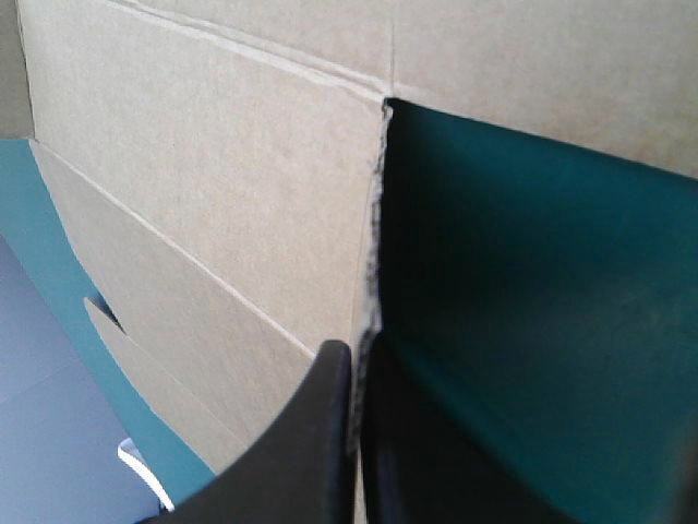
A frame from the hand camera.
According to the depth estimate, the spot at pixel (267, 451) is 3 in from the camera.
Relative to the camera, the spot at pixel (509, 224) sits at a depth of 5 in.
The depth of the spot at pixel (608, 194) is 5 in.
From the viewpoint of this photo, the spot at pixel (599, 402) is 5 in away.
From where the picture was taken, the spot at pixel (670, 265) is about 4 in away.
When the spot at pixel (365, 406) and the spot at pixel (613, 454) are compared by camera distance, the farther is the spot at pixel (613, 454).
